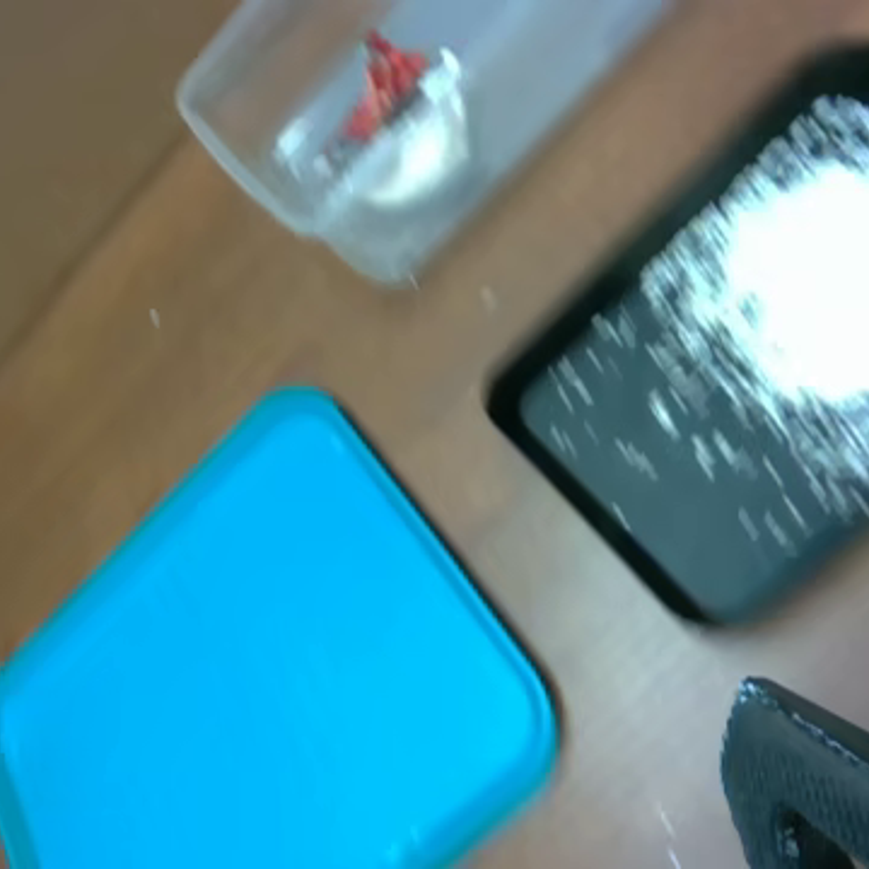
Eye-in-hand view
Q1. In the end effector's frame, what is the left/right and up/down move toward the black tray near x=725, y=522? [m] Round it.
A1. 0.20 m to the right and 0.14 m down

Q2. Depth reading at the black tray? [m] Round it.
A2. 0.41 m

